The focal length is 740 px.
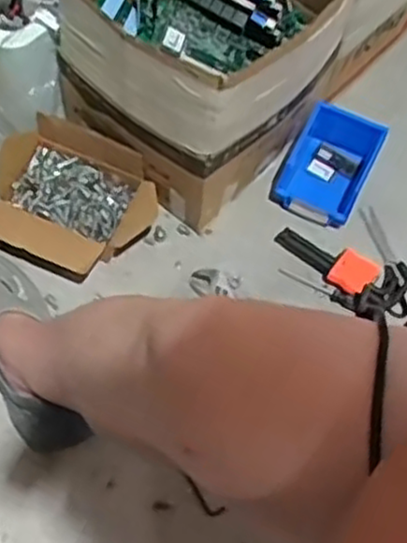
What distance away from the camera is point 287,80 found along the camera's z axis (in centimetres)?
82.8

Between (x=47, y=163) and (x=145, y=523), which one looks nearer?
(x=145, y=523)

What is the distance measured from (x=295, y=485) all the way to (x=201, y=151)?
502 millimetres

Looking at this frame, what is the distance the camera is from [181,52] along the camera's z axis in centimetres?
82.2

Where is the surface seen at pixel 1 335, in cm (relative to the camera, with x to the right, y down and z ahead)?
(-22.1, 7.0, 79.0)

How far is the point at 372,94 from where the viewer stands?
1.09 metres

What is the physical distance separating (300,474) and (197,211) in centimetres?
60.1

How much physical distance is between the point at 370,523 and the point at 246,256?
642 mm

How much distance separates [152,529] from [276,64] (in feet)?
1.74

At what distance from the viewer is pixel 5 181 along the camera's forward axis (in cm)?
94.9

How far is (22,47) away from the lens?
0.87 metres

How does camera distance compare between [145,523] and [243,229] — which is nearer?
[145,523]

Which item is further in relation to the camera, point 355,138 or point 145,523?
point 355,138

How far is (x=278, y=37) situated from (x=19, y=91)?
32.2cm

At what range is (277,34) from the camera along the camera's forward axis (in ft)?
2.85

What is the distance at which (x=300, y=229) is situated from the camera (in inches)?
39.80

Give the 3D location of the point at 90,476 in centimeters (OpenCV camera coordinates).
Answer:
(-13.3, 24.1, 85.0)

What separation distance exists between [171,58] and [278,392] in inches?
18.76

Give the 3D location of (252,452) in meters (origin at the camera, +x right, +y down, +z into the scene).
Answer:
(0.027, 0.102, 0.415)

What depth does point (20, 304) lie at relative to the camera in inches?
33.05

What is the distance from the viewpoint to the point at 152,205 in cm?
98.1
